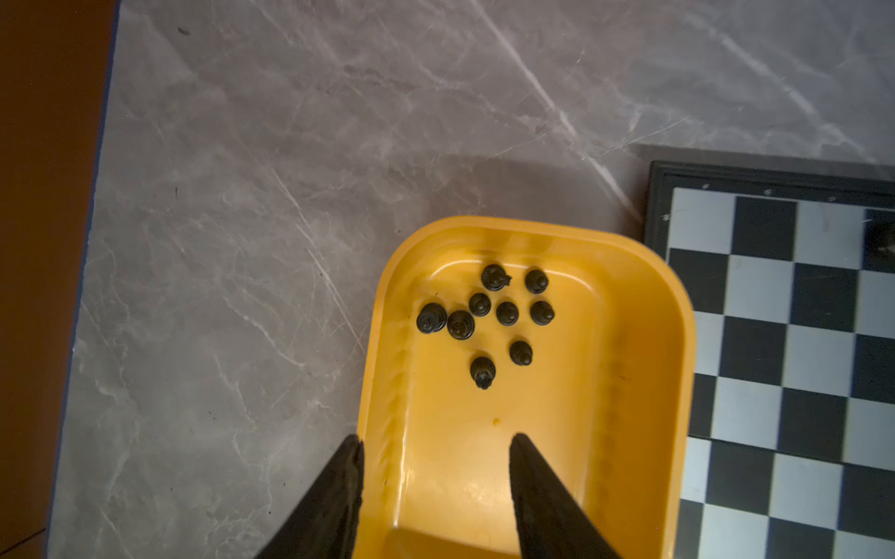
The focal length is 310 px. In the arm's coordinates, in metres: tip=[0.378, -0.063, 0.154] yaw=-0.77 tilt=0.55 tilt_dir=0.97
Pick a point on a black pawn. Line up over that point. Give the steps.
Black pawn: pixel (433, 315)
Where the gripper would land: (452, 365)
Gap right in the image ≈ -0.010 m
Gap up in the image ≈ 0.035 m
Image right, in the arm's axes = (cos(yaw), sin(yaw)) = (cos(-0.77), sin(-0.77)) = (0.718, -0.696)
Image up, in the arm's axes = (-sin(yaw), cos(yaw)) = (0.696, 0.718)
Move = gap right × image right + gap up × image up = -0.010 × (0.718, -0.696) + 0.035 × (0.696, 0.718) = (0.017, 0.032) m
Target = tip + move = (0.378, -0.063) + (0.017, 0.032) = (0.395, -0.031) m
Length of the move = √(0.017² + 0.032²) = 0.036 m
Lined up before the move (within 0.02 m)? 0.036 ≥ 0.02, so no
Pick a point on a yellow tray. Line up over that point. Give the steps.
Yellow tray: pixel (598, 400)
Where the gripper would land: (452, 365)
Gap right in the image ≈ 0.099 m
Gap up in the image ≈ -0.020 m
Image right, in the arm's axes = (cos(yaw), sin(yaw)) = (cos(-0.77), sin(-0.77)) = (0.718, -0.696)
Image up, in the arm's axes = (-sin(yaw), cos(yaw)) = (0.696, 0.718)
Move = gap right × image right + gap up × image up = 0.099 × (0.718, -0.696) + (-0.020) × (0.696, 0.718) = (0.057, -0.083) m
Target = tip + move = (0.378, -0.063) + (0.057, -0.083) = (0.435, -0.146) m
Length of the move = √(0.057² + (-0.083)²) = 0.101 m
Lined up before the move (within 0.02 m)? 0.101 ≥ 0.02, so no
